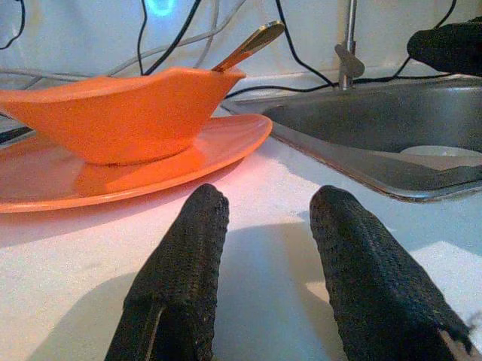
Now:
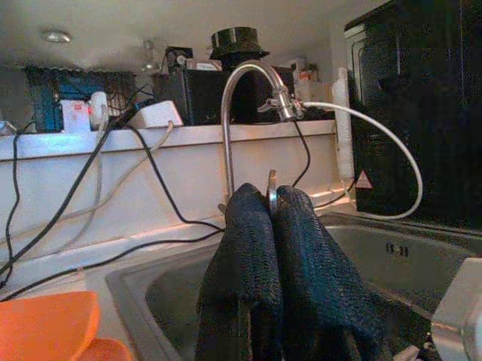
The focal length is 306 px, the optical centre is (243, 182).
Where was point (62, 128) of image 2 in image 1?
out of view
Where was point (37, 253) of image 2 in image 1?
hidden
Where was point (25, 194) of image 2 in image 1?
[151, 14]
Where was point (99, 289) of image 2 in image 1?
[216, 110]
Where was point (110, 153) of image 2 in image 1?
out of view
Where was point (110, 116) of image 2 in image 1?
out of view
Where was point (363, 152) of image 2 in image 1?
out of view
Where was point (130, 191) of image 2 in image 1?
[245, 26]
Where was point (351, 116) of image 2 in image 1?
out of view
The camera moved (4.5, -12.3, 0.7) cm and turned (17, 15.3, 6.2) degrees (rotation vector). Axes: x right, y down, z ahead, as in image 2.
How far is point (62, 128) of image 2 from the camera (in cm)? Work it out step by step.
Same point in image 1: out of view, so can't triangulate
Depth ≈ 56.3 cm
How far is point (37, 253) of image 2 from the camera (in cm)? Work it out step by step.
Same point in image 1: hidden, so can't triangulate
Depth ≈ 51.1 cm
